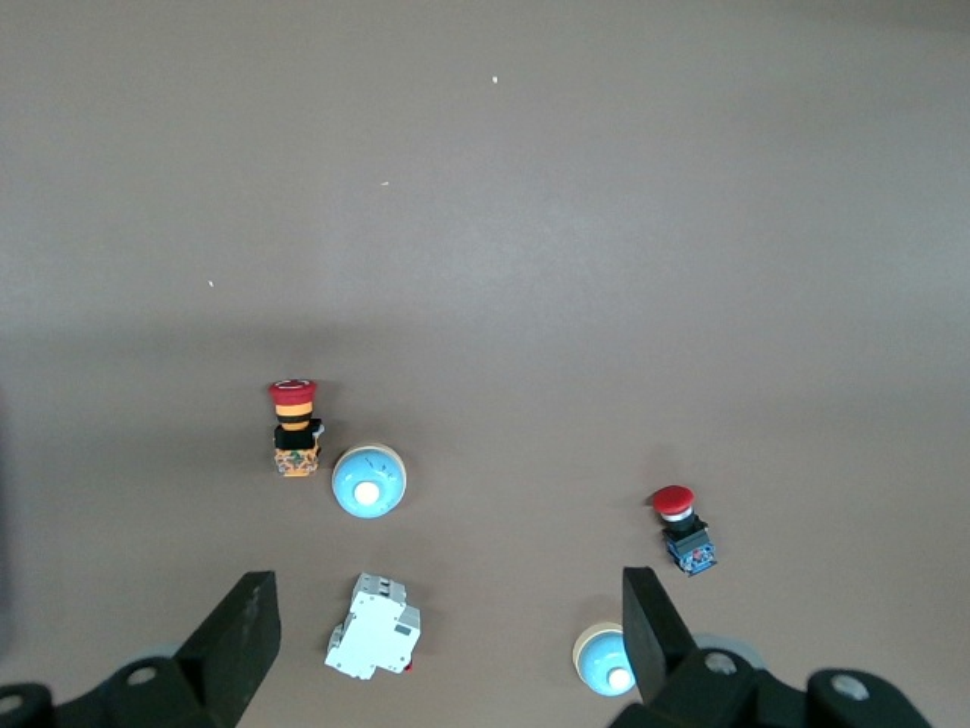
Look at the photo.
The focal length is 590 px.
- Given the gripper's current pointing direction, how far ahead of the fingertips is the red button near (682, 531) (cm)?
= 36.8
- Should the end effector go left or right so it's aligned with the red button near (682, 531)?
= right
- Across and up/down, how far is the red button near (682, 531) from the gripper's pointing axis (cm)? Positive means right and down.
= [19.7, 13.9]
